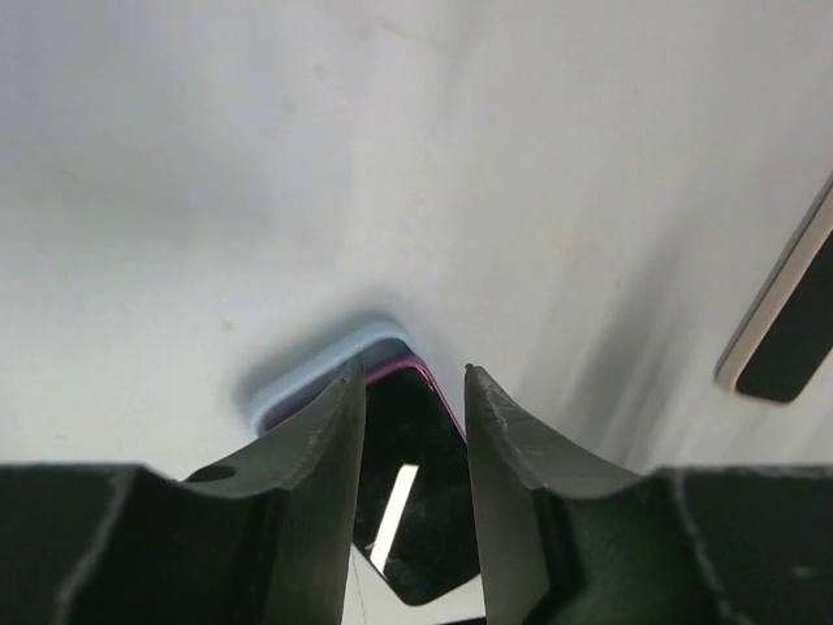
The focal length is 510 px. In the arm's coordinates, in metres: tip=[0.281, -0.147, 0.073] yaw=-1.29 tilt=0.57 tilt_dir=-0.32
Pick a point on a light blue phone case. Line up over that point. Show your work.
Light blue phone case: at (313, 375)
Spot straight below the gripper: (358, 295)
Error right in the image ≈ -0.021 m
Error up in the image ≈ -0.033 m
Image right, in the arm's axes = (cos(yaw), sin(yaw)) = (cos(-1.29), sin(-1.29)) = (0.277, -0.961)
Image up, in the arm's axes = (-sin(yaw), cos(yaw)) = (0.961, 0.277)
Move = error right * image right + error up * image up = -0.021 * (0.277, -0.961) + (-0.033) * (0.961, 0.277) = (-0.038, 0.011) m
Target = tip + move = (0.281, -0.147) + (-0.038, 0.011) = (0.243, -0.136) m
Distance to move = sqrt((-0.038)^2 + 0.011^2) = 0.040 m
Lined up before the move (within 0.02 m)? 0.040 >= 0.02, so no
